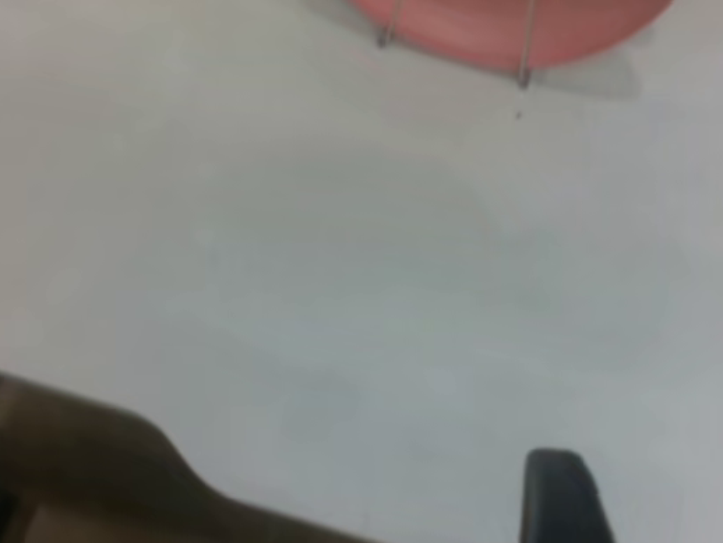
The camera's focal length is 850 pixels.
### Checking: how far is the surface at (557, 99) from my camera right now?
About 484 mm.

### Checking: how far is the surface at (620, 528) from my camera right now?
About 398 mm.

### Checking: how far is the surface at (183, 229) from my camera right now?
About 450 mm.

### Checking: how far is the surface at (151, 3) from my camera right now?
About 501 mm.

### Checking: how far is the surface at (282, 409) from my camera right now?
About 416 mm.

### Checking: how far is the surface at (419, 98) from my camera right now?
About 482 mm.

